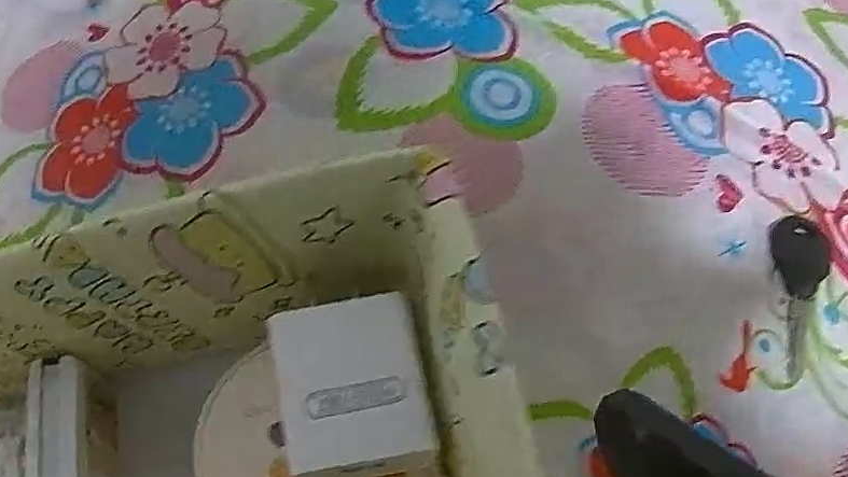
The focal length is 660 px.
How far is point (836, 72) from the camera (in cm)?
27.8
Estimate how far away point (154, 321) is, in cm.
20.6
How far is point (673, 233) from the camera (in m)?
0.256
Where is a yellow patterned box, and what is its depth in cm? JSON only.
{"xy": [139, 289], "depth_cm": 18.9}
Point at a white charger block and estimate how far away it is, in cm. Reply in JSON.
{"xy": [355, 401], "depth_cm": 17.3}
